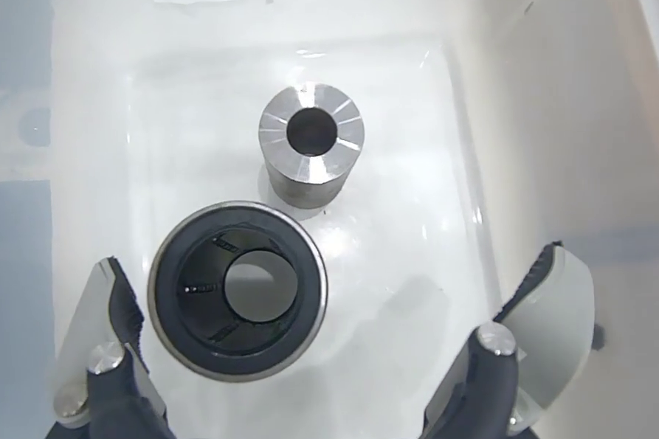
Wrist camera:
- Measure the width of the black bearing seen at <198, 326> from the image.
- 5.0 centimetres
- What depth would a depth sensor at the camera report for the black bearing seen at <198, 326>?
- 10.5 centimetres
